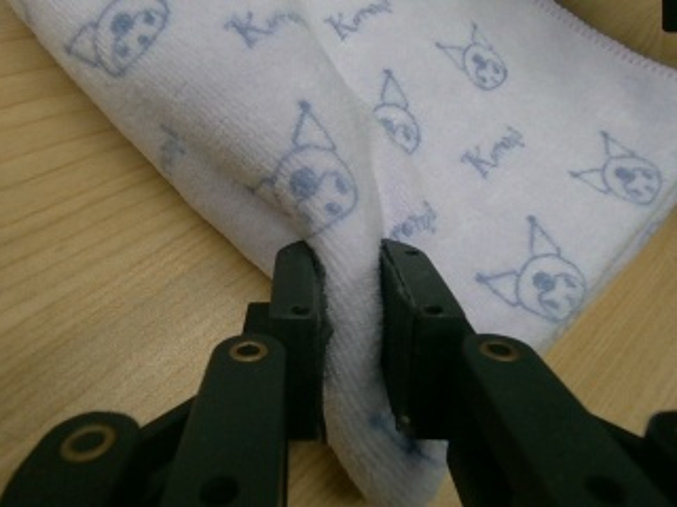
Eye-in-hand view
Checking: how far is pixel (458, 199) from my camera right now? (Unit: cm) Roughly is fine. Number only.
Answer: 12
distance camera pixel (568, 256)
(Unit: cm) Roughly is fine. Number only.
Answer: 12
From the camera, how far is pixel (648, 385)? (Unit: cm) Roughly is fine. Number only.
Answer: 14
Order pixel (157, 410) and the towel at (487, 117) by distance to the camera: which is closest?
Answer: pixel (157, 410)
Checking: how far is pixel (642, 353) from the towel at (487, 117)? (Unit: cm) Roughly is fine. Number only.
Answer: 9
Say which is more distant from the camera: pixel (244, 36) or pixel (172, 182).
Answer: pixel (172, 182)
